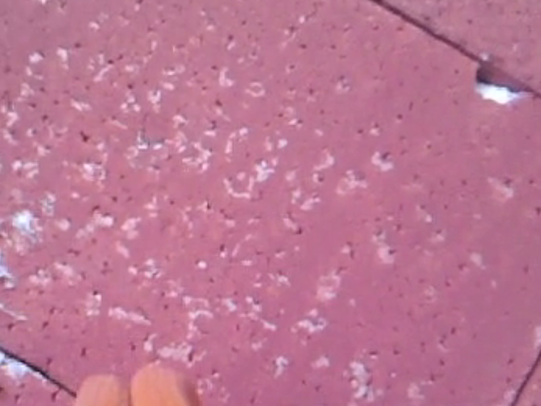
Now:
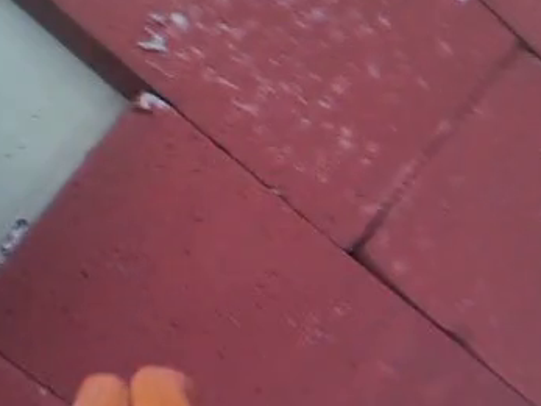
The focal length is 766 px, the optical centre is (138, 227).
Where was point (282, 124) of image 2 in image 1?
[233, 366]
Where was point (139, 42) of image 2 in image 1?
out of view
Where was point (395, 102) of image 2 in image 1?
[428, 295]
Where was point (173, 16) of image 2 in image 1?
[15, 217]
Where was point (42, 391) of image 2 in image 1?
out of view
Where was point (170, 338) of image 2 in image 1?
out of view
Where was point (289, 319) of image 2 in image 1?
out of view
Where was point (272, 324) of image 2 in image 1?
out of view
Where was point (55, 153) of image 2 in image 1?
out of view
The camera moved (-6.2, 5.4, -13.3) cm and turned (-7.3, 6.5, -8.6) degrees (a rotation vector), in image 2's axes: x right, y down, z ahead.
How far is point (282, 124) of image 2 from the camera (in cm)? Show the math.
In image 1: (233, 366)
Lens distortion: small
With the camera's turn undone = (233, 366) rotated by (7.3, -6.5, 8.6) degrees = (131, 273)
Shift in x = 131 − 282 = -151 px
Pixels from centre = 131 − 138 = -7 px
Depth = (focal length × move right − pixels from centre × move ahead) ÷ shift = (766 × (-6.2) − (-7) × (-13.3)) ÷ (-151) = (-4749.2 − 93.1) ÷ (-151) = -4842.3 ÷ (-151) = 32.1 cm
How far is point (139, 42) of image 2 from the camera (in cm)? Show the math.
In image 1: out of view, so can't triangulate
Depth by eye ≈ 30.8 cm
